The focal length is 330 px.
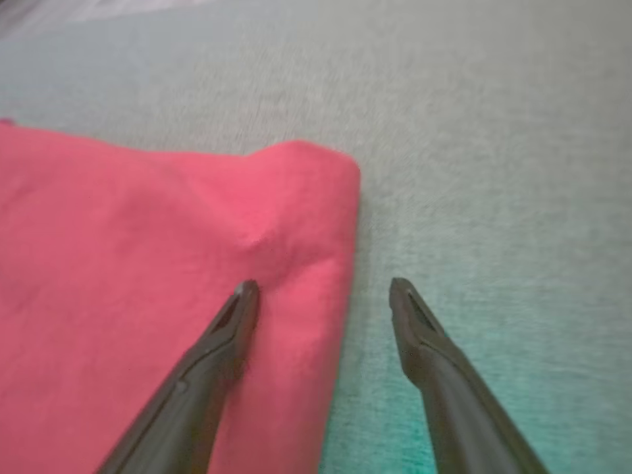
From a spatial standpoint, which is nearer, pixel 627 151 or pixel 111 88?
pixel 627 151

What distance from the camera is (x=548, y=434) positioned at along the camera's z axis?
0.305 ft

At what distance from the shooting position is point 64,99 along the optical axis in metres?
0.242

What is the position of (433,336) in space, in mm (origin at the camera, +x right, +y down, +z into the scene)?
(30, 26, 81)

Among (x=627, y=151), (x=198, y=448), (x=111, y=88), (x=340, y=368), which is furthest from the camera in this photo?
(x=111, y=88)

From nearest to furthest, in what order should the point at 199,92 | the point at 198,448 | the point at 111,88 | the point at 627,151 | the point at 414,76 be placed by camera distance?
the point at 198,448 < the point at 627,151 < the point at 414,76 < the point at 199,92 < the point at 111,88

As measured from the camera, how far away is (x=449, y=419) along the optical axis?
2.45 inches

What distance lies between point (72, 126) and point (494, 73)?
0.263 metres

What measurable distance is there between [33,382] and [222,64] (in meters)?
0.212

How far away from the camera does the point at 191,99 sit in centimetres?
21.0

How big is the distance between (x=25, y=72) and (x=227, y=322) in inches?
13.92

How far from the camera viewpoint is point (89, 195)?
128 millimetres

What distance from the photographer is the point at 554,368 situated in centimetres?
10.2

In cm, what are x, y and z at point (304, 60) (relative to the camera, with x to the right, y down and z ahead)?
(-0.7, -11.4, 21.8)

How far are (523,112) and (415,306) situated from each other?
0.432 feet

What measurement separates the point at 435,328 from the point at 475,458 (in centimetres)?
3.4

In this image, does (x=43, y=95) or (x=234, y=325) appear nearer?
(x=234, y=325)

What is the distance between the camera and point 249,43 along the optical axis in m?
0.243

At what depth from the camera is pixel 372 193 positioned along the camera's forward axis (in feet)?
0.482

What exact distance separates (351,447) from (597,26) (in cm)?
27.9

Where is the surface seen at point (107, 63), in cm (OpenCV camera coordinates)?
(-16.7, -13.9, 26.6)

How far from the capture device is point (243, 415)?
90 millimetres

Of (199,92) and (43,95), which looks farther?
(43,95)
